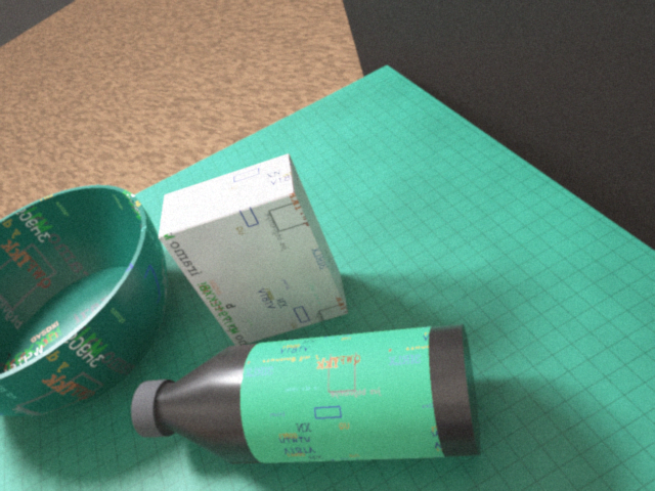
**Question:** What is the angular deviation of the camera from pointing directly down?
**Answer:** 48 deg

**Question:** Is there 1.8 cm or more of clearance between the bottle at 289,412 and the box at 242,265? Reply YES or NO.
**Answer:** YES

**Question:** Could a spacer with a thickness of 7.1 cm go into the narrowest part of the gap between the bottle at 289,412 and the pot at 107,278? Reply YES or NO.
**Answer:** NO

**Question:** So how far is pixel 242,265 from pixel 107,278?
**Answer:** 17.9 cm

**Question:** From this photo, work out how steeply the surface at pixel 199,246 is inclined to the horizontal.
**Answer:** 90 deg

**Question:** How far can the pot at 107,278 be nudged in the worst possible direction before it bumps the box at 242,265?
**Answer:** 3.2 cm

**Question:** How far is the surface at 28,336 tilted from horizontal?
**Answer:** 0 deg

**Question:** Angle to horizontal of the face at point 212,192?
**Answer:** 0 deg

